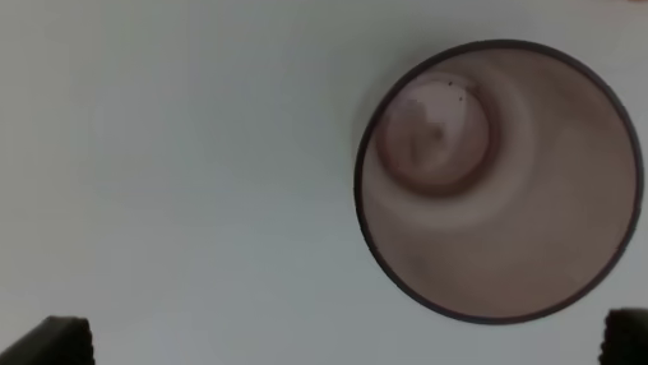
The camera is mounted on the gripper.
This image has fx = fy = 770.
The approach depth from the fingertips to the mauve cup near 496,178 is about 0.149m.
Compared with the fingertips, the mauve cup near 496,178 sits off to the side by 0.060m to the right.
